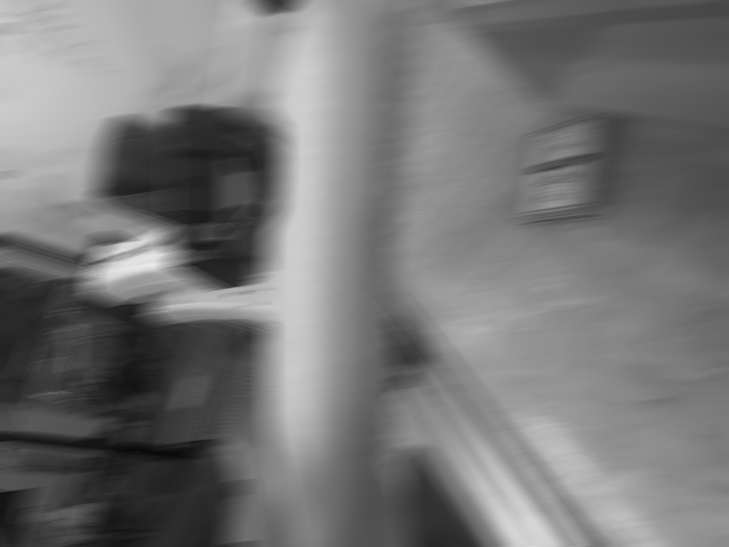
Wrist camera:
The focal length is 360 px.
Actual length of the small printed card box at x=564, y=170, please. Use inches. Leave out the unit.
3.6
